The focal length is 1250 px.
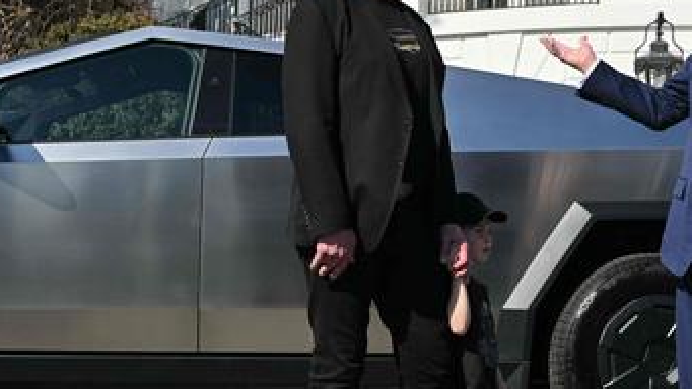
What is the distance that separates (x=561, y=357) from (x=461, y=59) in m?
12.3

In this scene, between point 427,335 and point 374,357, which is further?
point 374,357

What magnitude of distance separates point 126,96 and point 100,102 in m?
0.10

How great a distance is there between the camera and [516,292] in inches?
177

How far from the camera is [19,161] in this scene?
14.3ft

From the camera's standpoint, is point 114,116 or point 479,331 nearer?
point 479,331

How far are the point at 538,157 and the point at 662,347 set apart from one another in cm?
81

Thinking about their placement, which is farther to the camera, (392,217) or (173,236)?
(173,236)

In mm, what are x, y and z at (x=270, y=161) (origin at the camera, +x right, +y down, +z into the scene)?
(-267, -119, 4426)

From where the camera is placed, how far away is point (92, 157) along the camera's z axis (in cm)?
439

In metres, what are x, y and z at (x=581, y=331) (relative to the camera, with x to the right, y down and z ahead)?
(0.84, 0.49, 4.48)

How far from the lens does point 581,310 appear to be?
4479 mm

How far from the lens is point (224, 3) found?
17353 mm

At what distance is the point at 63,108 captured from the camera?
4530mm

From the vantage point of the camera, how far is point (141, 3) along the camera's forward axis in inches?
635

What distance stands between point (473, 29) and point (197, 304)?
1242 cm

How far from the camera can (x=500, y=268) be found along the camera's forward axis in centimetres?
452

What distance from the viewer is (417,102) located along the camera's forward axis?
3326 mm

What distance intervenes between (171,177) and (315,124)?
1.33 m

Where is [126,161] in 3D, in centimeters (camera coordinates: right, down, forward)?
(-78, -12, 438)

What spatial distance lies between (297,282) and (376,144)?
1.32 m
